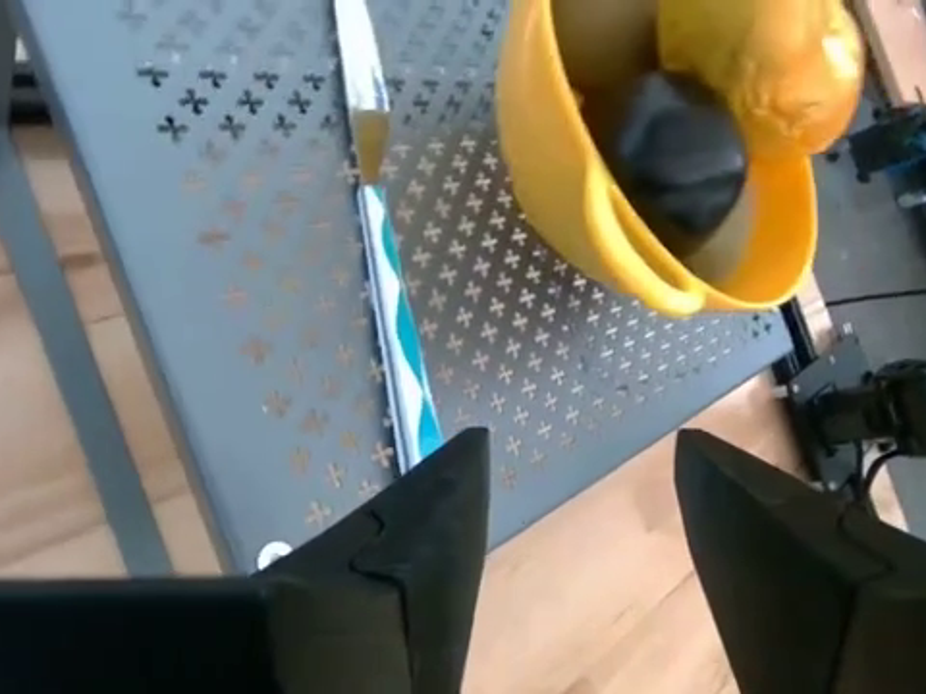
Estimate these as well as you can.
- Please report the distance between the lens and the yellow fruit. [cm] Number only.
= 18.5
